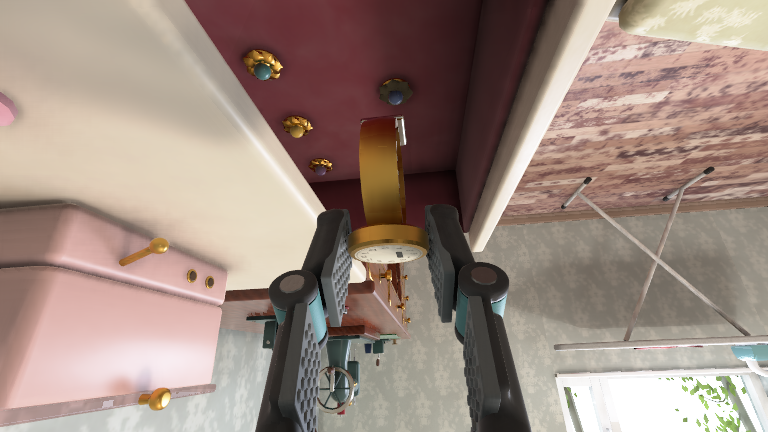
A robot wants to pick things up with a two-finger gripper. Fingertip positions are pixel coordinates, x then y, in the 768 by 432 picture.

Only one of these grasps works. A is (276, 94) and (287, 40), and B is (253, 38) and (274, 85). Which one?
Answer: B

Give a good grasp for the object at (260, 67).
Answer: [[228, 52], [295, 73]]

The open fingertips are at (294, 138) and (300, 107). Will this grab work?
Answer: Yes

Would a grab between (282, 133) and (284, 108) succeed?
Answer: No

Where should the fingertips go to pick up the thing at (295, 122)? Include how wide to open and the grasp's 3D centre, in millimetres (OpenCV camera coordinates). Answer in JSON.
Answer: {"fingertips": [[294, 140], [299, 105]], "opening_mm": 66, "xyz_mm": [-103, -109, 391]}

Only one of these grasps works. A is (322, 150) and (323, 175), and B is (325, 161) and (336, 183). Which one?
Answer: A

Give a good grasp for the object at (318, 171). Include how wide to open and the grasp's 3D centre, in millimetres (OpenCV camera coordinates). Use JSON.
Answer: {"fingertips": [[315, 151], [328, 175]], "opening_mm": 65, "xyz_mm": [-88, -74, 473]}

